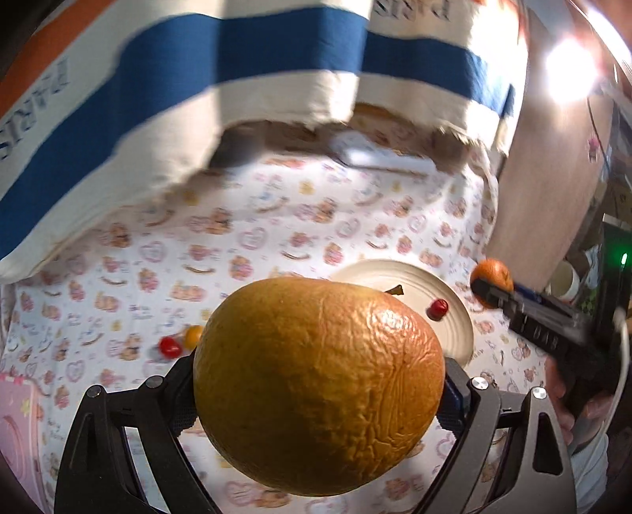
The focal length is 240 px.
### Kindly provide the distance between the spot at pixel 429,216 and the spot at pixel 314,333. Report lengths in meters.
0.380 meters

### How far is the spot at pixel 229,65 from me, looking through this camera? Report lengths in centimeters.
14.1 centimeters

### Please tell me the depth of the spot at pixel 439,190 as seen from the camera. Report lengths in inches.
13.6 inches

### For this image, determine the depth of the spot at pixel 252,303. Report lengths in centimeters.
7.0 centimeters

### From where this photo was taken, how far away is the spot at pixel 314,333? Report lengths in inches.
2.4 inches

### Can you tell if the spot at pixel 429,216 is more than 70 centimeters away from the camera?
no

